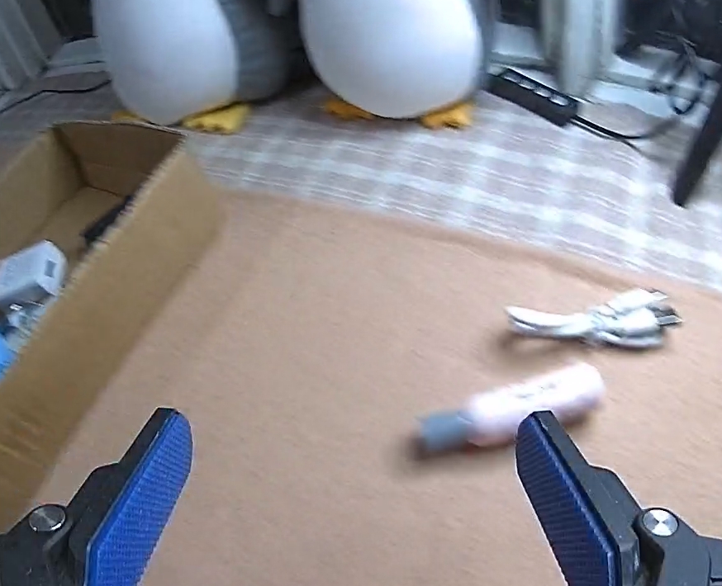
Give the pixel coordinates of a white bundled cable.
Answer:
(593, 322)

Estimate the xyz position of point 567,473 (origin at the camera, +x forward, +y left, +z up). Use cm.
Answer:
(8.6, -3.9, -3.4)

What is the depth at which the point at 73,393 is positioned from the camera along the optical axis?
22.2 cm

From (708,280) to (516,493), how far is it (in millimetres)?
148

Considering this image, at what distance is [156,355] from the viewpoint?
252mm

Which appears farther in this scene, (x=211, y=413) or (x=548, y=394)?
(x=211, y=413)

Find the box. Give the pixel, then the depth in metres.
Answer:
[102,318], 0.225 metres

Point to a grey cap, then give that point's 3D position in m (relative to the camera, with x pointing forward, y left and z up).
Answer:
[444,431], at (0.188, -0.032, -0.053)

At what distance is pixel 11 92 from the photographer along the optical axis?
58.1cm

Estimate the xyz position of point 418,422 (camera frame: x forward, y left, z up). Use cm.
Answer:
(20.6, -2.4, -5.4)

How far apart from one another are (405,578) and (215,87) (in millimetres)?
335

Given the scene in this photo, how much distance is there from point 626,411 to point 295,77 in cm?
34.0

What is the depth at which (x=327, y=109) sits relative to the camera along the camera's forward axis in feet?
1.15

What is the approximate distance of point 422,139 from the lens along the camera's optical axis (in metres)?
0.32

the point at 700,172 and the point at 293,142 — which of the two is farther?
the point at 293,142

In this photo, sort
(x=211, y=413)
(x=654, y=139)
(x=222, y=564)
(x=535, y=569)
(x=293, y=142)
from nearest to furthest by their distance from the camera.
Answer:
(x=535, y=569) → (x=222, y=564) → (x=211, y=413) → (x=654, y=139) → (x=293, y=142)

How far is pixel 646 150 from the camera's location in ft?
0.90

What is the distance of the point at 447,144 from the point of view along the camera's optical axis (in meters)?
0.31

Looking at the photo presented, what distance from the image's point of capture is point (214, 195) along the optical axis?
0.28 meters

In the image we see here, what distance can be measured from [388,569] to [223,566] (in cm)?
6.8
